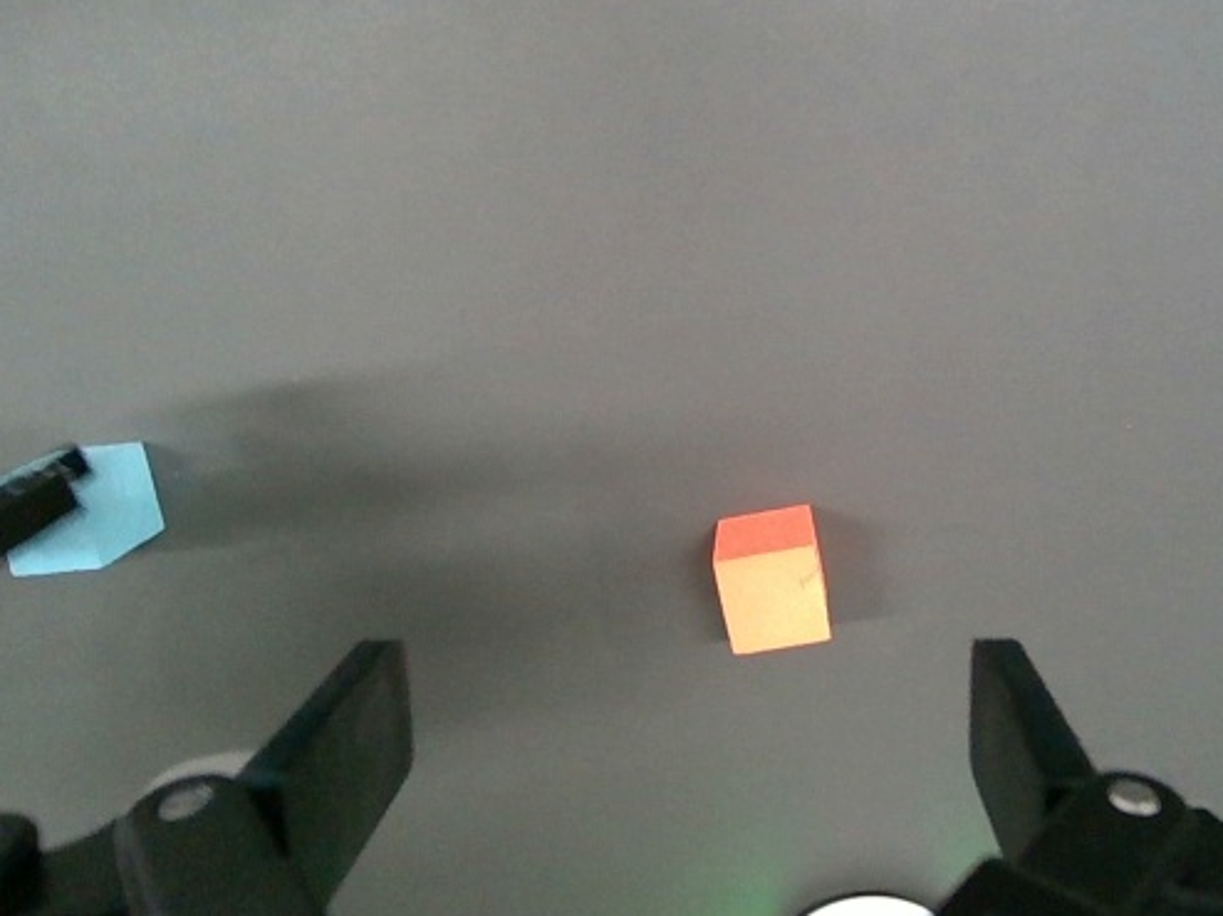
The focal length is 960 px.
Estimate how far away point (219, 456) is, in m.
0.62
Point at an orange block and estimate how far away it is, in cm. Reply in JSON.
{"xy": [768, 555], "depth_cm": 56.5}
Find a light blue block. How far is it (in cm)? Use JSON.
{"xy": [120, 511], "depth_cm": 59.8}
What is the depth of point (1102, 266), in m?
0.57
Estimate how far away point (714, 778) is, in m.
0.66
